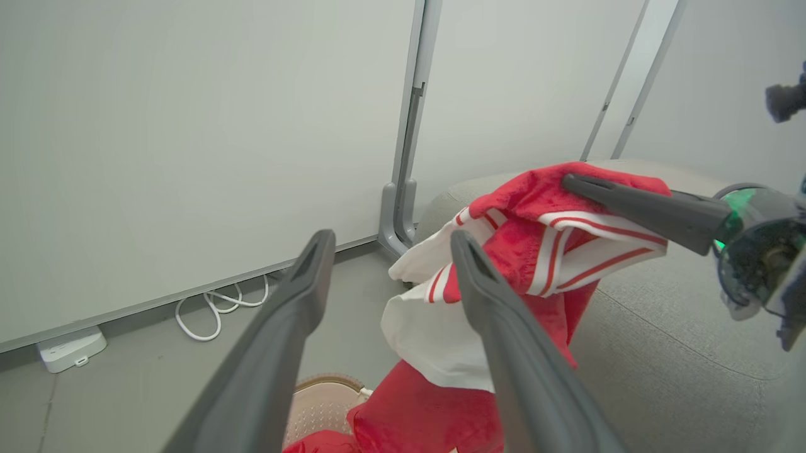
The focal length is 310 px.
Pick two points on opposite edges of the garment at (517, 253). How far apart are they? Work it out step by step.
Real size ≈ 11.5 cm
Opposite edges: (476, 199), (575, 327)
Apparent size = √((575 − 476)² + (327 − 199)²) = 162 px
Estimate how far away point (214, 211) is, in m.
0.591
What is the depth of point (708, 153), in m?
1.083
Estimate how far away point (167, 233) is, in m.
0.555
